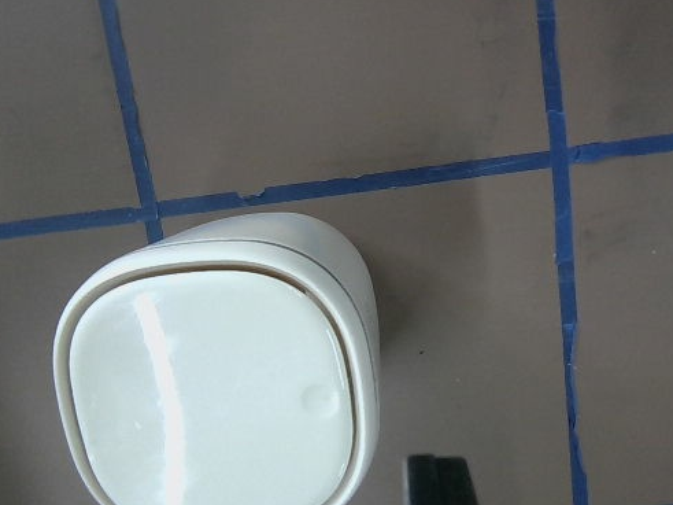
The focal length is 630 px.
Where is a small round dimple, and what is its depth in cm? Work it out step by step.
Pixel: (320, 400)
Edges: (302, 402), (337, 402)
Span in the image = 337 - 302 = 35 px
Actual span ~ 1.4 cm
Distance = focal length * actual span / span in the image = 630 * 1.4 / 35 = 25.2 cm
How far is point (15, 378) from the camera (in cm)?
40.3
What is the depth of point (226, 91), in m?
0.361
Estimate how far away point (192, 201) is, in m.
0.376
